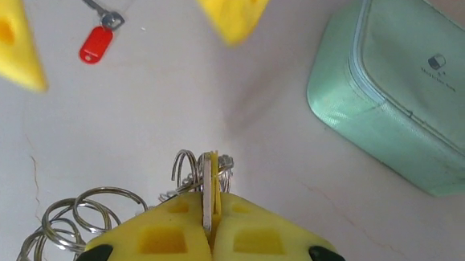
Question: How much distance separates the camera from the red key? [cm] Format: JSON
Answer: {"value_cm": 32.9}

Question: gripper aperture needed for the red key? [cm] Format: JSON
Answer: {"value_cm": 2.2}

